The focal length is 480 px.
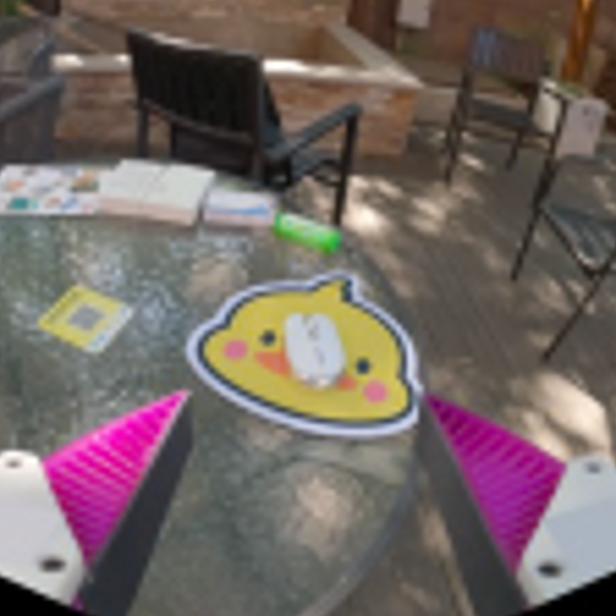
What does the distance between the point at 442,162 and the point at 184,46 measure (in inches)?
83.24

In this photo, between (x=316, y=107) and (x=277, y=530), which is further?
(x=316, y=107)

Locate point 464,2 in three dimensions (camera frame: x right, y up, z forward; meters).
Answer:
(1.584, 2.934, 3.858)

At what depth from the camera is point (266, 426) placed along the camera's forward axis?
1.445ft

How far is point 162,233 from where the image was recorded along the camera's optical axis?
0.64m

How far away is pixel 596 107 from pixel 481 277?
225.6 centimetres

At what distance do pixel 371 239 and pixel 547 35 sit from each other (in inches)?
159.56

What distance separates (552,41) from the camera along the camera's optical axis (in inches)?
154.52

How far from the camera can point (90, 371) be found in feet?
1.48

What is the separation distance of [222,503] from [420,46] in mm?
4770

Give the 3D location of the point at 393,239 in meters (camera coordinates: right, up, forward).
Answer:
(0.370, 0.292, 2.050)

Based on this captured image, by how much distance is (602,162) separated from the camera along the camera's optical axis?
328.0cm

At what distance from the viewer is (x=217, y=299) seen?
21.95 inches

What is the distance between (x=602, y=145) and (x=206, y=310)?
429.9 centimetres

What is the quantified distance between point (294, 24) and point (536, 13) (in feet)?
8.73

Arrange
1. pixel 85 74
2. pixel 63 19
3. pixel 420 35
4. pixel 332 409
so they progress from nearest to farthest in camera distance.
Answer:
pixel 332 409 → pixel 85 74 → pixel 63 19 → pixel 420 35

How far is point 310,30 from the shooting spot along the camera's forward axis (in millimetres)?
3748

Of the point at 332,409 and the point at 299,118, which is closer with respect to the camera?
the point at 332,409

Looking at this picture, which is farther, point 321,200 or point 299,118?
point 299,118

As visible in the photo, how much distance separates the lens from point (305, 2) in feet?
11.69

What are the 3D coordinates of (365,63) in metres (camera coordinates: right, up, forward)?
(0.362, 1.482, 2.659)

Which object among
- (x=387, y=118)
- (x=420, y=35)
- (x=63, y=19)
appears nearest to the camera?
(x=387, y=118)

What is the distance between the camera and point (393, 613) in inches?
36.00
